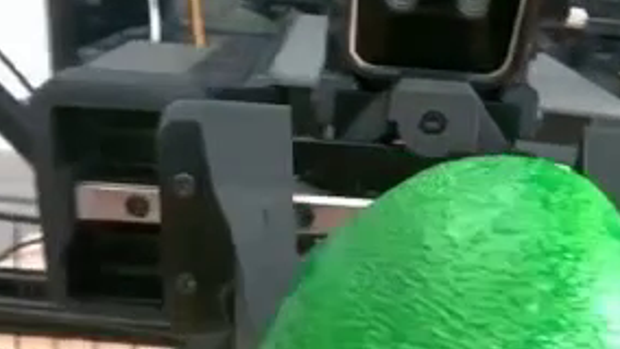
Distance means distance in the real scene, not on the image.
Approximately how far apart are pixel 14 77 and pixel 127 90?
0.42 m

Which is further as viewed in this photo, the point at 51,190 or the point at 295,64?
the point at 295,64

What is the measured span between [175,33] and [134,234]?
3.49m

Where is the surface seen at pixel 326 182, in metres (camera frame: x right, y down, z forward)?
(0.004, 0.002, 0.171)

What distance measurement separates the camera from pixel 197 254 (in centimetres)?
16.3

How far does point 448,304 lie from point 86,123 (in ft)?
0.39

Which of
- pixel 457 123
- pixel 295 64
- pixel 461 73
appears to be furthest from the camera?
pixel 295 64

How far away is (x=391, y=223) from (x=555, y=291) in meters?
0.02

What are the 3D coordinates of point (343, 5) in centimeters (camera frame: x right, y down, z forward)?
(0.9, -4.1, 17.8)

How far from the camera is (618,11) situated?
11.132ft

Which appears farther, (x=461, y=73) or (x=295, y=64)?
(x=295, y=64)

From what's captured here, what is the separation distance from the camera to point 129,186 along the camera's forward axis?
0.18m

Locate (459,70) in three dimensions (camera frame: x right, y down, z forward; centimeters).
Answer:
(3.9, -2.6, 18.1)

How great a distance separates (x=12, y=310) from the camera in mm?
556

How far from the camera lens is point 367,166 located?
0.17 metres

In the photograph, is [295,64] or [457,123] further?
[295,64]

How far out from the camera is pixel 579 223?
0.09m

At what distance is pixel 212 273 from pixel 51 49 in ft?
12.41

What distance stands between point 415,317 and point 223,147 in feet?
0.27

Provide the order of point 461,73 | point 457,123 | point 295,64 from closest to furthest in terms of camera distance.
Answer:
1. point 457,123
2. point 461,73
3. point 295,64

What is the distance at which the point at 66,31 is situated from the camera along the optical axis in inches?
142.87

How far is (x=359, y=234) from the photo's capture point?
96 mm

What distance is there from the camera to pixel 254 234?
15.1 cm
